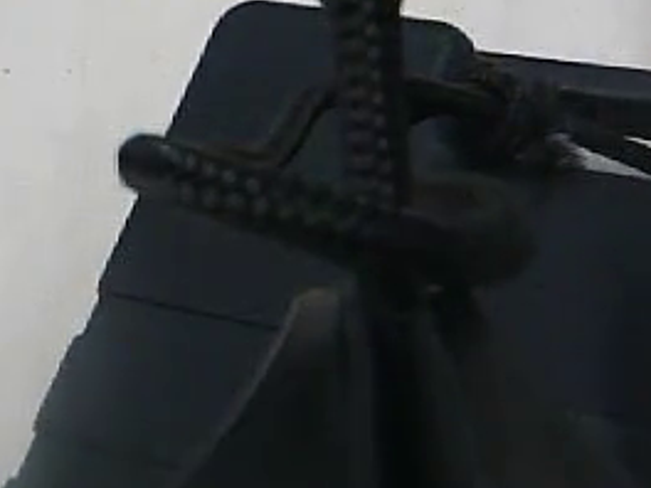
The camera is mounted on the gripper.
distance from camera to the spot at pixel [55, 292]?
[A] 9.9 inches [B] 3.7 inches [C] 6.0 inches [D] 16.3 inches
[D]
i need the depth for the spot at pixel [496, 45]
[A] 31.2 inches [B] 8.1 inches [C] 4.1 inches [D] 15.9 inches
[D]
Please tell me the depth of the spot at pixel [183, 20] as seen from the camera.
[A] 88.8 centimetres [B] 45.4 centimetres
[B]
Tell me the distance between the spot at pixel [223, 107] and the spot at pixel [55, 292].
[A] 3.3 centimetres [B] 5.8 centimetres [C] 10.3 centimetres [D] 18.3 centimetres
[C]
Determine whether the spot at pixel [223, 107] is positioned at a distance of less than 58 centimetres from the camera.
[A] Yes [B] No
[A]
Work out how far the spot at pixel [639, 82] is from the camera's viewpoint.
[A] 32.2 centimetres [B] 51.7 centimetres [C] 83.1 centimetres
[A]
